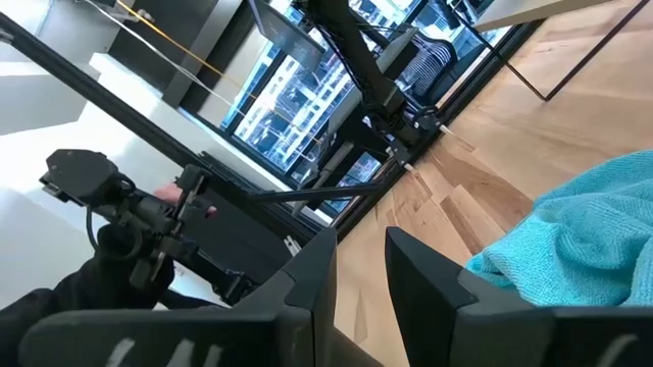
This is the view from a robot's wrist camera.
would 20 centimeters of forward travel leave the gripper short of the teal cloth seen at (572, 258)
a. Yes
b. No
b
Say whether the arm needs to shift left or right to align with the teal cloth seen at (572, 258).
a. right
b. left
a
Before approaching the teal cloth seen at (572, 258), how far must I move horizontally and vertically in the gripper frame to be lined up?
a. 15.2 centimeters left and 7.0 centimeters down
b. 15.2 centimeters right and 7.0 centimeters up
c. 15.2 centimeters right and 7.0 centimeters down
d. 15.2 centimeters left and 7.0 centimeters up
c
